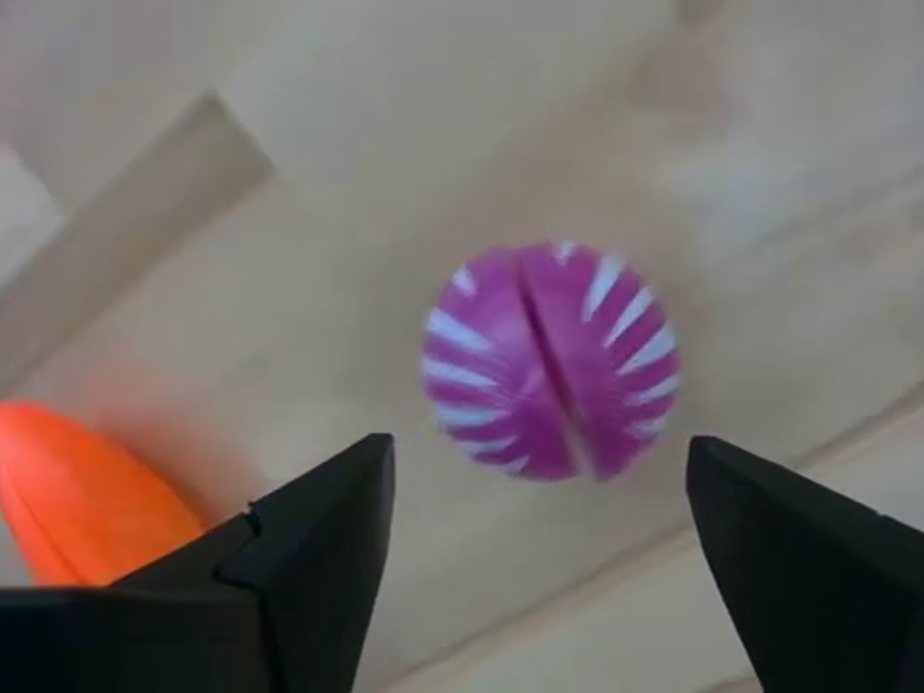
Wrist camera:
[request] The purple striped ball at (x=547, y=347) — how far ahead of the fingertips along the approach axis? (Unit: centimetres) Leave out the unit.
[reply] 2.7
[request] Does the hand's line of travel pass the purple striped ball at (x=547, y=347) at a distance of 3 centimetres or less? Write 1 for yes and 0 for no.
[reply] 1
